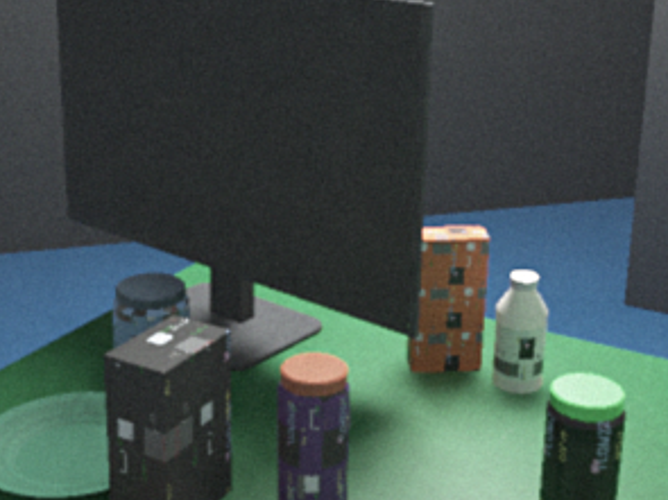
Operator: Need depth of the jar near (x=580, y=462) from the camera.
[1] 97 cm
[2] 208 cm
[3] 449 cm
Robot: 1
Operator: So how far away from us is the spot at pixel (x=202, y=288) in this picture?
[1] 152 cm
[2] 323 cm
[3] 222 cm
Robot: 1
Operator: From the camera, how far is the bottle near (x=519, y=335)?
[1] 45 cm
[2] 75 cm
[3] 27 cm
[4] 125 cm
Robot: 4
Operator: How far does the camera sit from the spot at pixel (x=324, y=5)?
[1] 943 cm
[2] 472 cm
[3] 118 cm
[4] 236 cm
Robot: 3
